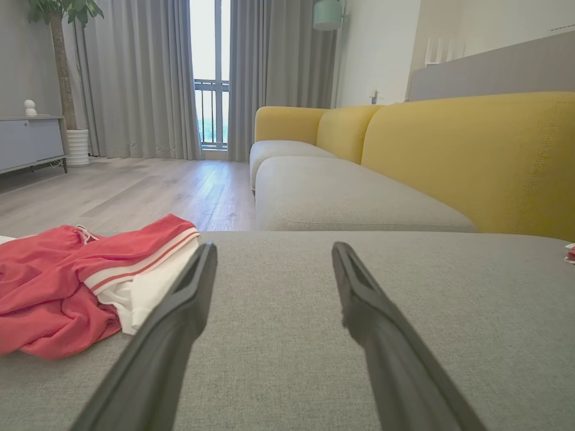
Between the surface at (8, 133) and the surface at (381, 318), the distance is 271.9 centimeters.
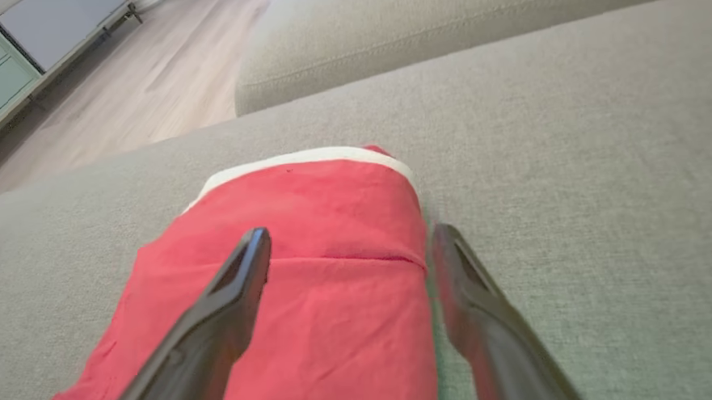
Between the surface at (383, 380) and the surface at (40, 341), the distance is 25.2 centimeters.
